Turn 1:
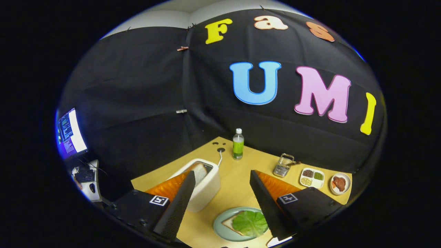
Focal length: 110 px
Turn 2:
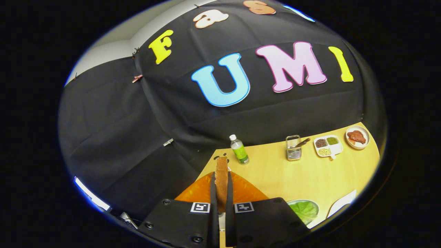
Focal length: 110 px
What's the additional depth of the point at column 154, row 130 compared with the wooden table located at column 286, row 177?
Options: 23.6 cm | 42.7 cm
42.7 cm

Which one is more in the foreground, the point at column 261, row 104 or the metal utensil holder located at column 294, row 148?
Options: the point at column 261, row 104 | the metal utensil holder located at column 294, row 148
the metal utensil holder located at column 294, row 148

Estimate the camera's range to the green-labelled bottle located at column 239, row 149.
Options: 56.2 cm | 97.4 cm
56.2 cm

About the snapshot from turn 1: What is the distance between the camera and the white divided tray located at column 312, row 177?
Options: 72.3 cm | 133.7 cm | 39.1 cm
39.1 cm

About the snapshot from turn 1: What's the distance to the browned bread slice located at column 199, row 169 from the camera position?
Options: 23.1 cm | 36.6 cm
36.6 cm

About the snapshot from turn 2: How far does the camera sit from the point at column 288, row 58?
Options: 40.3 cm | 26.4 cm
40.3 cm

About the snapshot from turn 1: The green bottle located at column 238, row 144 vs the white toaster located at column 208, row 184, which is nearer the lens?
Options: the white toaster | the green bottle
the white toaster

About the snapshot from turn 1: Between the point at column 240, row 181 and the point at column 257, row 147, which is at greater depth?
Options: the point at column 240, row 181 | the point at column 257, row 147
the point at column 257, row 147

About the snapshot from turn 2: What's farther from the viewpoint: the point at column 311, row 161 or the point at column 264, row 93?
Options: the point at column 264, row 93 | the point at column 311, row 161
the point at column 264, row 93

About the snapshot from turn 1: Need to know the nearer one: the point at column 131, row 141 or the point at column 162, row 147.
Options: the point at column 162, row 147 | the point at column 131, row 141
the point at column 131, row 141

